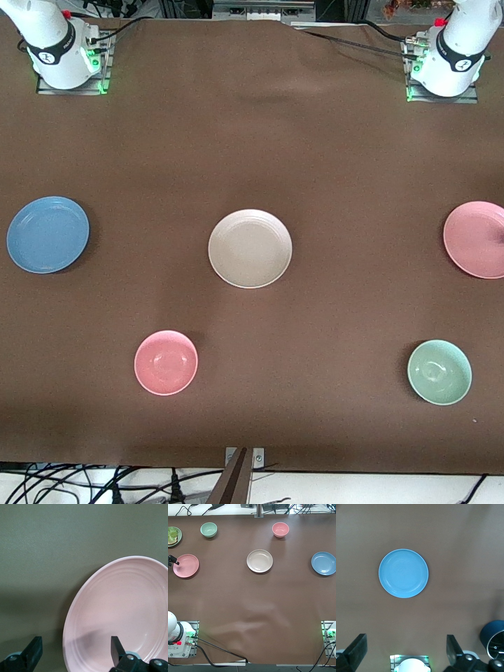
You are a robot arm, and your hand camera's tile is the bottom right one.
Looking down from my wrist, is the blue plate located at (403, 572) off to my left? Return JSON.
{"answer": true}
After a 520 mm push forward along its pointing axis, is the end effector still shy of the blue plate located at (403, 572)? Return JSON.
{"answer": false}
